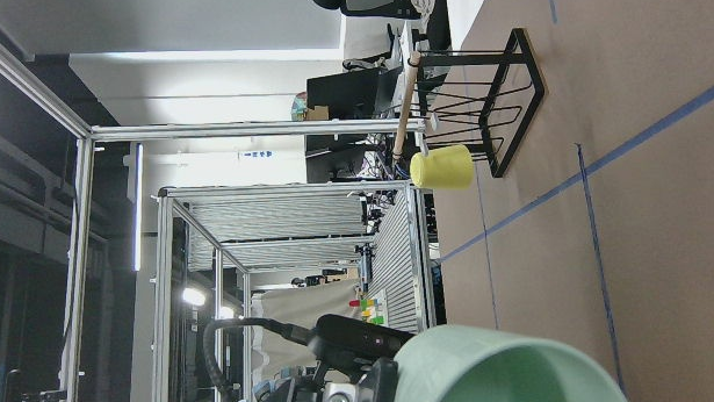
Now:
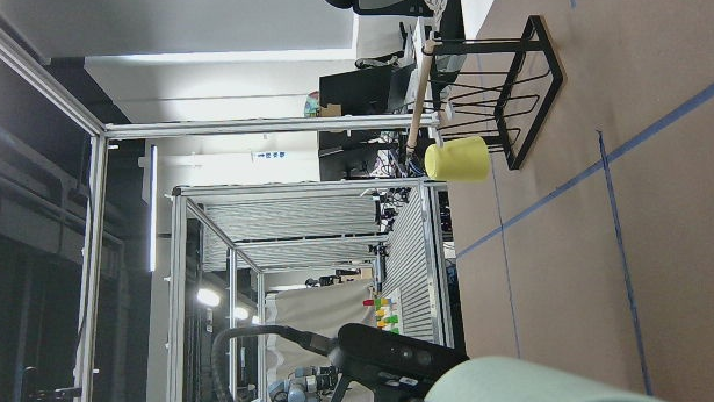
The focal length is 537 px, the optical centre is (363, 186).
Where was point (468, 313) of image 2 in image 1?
[452, 315]
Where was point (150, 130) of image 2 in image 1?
[137, 133]
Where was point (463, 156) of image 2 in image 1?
[448, 164]
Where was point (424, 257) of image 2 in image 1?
[410, 258]
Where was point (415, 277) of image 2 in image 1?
[400, 278]
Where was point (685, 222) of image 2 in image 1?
[658, 235]
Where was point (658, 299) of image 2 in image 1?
[632, 307]
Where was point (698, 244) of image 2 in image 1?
[669, 257]
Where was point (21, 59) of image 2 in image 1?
[8, 62]
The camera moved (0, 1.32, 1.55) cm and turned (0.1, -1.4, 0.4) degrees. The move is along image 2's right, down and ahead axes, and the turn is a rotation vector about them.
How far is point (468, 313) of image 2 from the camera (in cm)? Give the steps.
Same point in image 1: (452, 315)
Lens distortion: small
Corrected for the turn = (452, 315) rotated by (-0.1, 1.4, -0.4) degrees = (466, 316)
Parallax in y = 316 − 313 = 3 px, too small to triangulate
Depth by eye ≈ 129.9 cm
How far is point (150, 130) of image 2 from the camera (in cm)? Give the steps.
Same point in image 1: (137, 133)
Lens distortion: small
Corrected for the turn = (137, 133) rotated by (-0.1, 1.4, -0.4) degrees = (152, 136)
Parallax in y = 136 − 130 = 6 px, too small to triangulate
Depth by eye ≈ 145.8 cm
